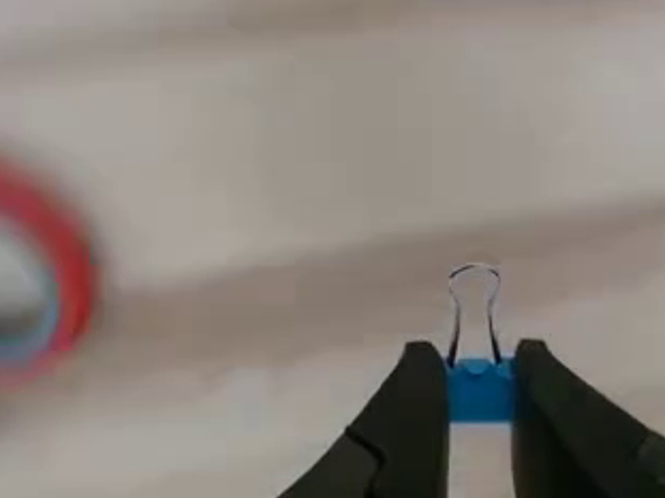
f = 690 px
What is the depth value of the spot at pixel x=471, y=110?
131 mm
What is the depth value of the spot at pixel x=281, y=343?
147 mm
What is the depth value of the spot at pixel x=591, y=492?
62 mm
